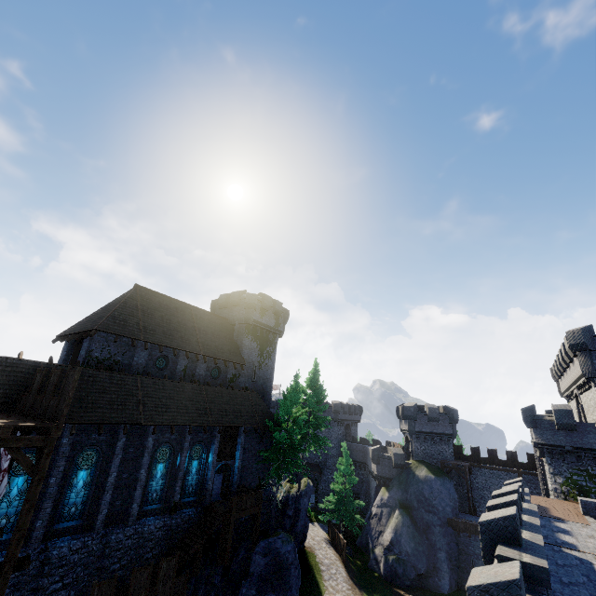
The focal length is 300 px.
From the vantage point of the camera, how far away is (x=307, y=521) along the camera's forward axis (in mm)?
30375

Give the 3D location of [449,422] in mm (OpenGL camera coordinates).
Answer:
(20074, -16492, -39531)

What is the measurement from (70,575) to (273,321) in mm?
26553

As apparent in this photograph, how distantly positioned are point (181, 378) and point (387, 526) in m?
29.1

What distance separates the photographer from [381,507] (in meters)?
36.0

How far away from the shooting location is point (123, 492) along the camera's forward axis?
62.8 feet

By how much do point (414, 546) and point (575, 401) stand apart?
23786mm

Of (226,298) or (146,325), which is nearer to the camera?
(146,325)

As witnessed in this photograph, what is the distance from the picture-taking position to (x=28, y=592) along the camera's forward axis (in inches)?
575

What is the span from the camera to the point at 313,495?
58125 mm

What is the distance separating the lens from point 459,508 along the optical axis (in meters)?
37.4

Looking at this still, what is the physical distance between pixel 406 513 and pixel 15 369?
1513 inches

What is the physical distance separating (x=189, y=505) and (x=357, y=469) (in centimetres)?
3679

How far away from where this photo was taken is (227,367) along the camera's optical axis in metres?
31.5

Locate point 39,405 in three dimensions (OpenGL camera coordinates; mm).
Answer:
(-11348, -4723, -13086)

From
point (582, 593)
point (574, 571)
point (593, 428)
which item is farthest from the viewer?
point (593, 428)

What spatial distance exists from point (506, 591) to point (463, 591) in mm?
32872

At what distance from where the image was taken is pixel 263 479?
92.1ft

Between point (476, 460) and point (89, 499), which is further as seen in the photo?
point (476, 460)

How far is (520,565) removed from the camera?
8.06 metres

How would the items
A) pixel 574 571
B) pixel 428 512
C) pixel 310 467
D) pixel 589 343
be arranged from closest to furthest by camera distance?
pixel 574 571
pixel 589 343
pixel 428 512
pixel 310 467

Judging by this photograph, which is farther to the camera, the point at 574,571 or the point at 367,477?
the point at 367,477

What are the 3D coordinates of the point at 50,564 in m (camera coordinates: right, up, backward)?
(-12.78, -13.79, -15.40)
